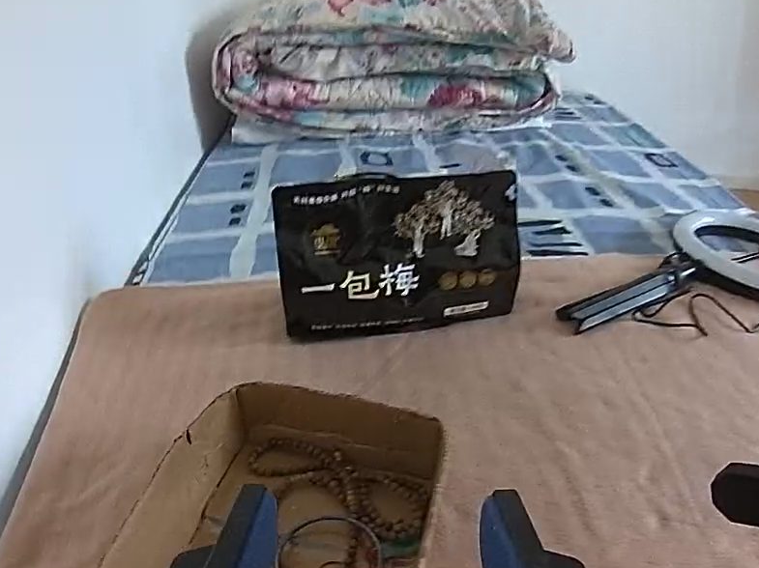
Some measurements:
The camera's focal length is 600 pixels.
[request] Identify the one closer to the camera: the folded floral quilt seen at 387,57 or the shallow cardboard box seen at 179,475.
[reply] The shallow cardboard box
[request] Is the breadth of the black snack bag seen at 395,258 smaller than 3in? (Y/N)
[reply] N
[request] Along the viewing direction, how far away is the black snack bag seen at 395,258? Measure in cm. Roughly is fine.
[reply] 55cm
